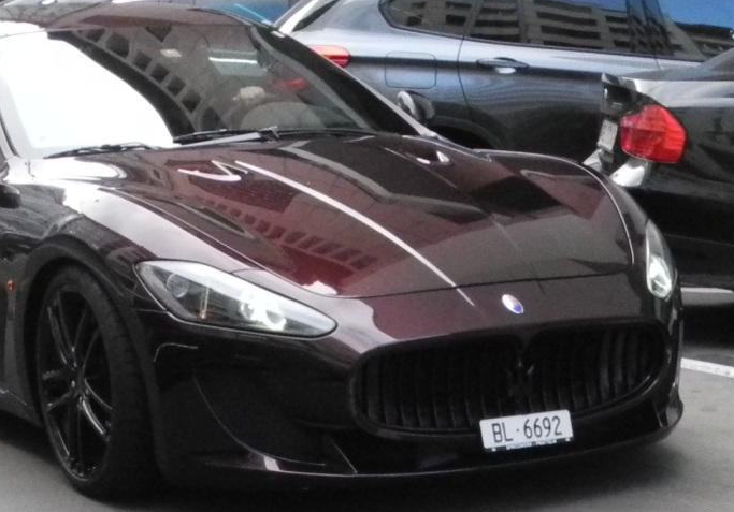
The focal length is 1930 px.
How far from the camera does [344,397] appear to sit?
5.04m

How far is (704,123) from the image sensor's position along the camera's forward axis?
782 centimetres

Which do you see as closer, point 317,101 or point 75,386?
point 75,386

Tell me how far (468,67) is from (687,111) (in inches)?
93.8

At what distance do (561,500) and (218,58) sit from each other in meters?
2.09

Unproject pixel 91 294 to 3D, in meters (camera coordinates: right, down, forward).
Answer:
(-0.78, 0.11, 5.45)

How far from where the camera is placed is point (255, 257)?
5203 mm

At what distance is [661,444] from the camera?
6183 mm

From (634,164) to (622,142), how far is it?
0.45ft

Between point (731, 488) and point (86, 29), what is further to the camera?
point (86, 29)

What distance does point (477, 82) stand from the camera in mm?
10041

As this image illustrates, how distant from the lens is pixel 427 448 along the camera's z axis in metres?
5.17

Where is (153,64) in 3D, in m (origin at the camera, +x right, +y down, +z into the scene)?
(-0.72, -0.65, 6.53)

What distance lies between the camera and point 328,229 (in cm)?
540

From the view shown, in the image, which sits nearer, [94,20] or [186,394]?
[186,394]

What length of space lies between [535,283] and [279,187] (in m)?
0.85

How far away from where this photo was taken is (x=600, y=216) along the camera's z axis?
580 cm

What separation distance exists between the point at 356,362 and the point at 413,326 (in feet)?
0.61

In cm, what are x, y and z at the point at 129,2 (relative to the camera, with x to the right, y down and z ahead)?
(-88, -94, 716)

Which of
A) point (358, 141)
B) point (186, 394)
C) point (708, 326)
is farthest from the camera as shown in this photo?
point (708, 326)

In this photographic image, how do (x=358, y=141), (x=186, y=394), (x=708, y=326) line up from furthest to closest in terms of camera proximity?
(x=708, y=326)
(x=358, y=141)
(x=186, y=394)

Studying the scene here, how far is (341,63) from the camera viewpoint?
10.1 metres

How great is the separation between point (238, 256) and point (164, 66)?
1.51 m
